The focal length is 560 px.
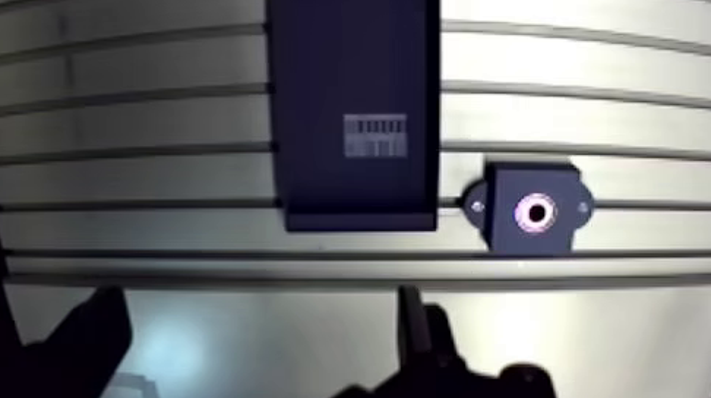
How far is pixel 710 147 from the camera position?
17.74 inches

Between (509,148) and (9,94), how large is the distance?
18.24 inches

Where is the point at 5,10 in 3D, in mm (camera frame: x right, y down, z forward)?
(-329, -183, 433)

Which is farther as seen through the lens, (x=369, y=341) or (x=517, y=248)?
(x=369, y=341)

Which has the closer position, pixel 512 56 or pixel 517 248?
pixel 512 56

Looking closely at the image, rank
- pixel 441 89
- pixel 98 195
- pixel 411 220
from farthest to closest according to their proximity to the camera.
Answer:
pixel 98 195, pixel 411 220, pixel 441 89

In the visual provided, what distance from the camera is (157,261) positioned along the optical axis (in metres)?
0.506

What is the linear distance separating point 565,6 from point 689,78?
0.136 meters

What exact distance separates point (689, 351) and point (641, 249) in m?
0.143

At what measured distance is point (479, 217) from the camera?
471mm

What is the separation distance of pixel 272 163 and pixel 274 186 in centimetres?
2.1

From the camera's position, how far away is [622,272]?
495mm

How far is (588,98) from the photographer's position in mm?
444

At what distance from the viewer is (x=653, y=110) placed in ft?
1.453

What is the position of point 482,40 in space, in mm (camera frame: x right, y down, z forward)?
(101, -129, 432)

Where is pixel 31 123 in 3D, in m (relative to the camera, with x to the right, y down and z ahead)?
(-0.306, -0.076, 0.465)

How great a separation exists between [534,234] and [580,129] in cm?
10.0

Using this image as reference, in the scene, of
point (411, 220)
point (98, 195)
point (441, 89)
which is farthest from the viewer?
point (98, 195)

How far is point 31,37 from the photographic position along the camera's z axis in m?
0.437

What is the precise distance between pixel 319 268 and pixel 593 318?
267 millimetres

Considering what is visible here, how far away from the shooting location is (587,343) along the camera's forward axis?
0.509m

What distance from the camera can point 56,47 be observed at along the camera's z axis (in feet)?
1.458

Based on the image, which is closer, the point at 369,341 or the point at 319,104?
the point at 319,104
